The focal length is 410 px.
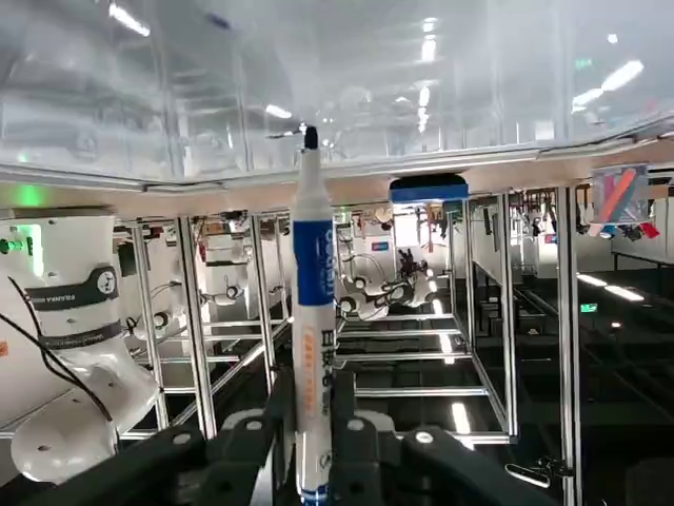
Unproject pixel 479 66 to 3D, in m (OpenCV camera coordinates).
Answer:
(0.039, -0.053, 0.113)

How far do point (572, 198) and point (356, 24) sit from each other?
3.966 feet

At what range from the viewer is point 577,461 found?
1.147m

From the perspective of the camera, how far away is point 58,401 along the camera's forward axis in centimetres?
61.9

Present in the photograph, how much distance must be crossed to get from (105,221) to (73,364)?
22.7 cm

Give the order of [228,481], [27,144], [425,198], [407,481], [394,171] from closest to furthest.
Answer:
[228,481]
[407,481]
[27,144]
[394,171]
[425,198]

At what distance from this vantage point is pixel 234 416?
0.368 ft

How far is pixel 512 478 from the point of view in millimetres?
87

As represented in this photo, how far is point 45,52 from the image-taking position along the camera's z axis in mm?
88

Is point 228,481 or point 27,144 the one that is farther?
point 27,144

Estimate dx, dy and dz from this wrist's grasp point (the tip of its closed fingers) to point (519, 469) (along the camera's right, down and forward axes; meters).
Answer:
(0.537, 0.565, 1.027)

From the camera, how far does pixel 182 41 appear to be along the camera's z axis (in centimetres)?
8.7

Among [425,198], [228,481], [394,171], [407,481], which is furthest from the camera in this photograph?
[425,198]

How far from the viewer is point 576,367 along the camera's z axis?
115.5 centimetres

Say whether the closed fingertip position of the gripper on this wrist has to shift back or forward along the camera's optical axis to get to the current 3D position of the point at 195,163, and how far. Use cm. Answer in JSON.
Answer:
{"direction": "forward", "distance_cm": 6.5}

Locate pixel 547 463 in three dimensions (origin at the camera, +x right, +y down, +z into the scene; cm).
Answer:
(60.9, 59.7, 118.3)

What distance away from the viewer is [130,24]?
0.080 meters

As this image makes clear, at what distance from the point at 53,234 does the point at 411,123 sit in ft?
2.008

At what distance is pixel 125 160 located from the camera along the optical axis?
0.192 metres

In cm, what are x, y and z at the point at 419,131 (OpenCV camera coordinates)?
(3.7, -5.8, 18.6)

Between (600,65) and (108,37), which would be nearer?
(108,37)

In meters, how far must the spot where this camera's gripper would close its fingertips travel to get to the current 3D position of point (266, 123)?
0.105

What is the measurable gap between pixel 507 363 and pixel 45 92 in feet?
6.644

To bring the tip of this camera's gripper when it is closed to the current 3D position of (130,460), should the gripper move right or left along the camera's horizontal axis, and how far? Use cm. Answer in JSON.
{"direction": "left", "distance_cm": 4.0}

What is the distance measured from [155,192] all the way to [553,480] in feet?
4.423

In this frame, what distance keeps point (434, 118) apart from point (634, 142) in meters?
0.129

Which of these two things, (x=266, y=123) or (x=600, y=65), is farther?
(x=266, y=123)
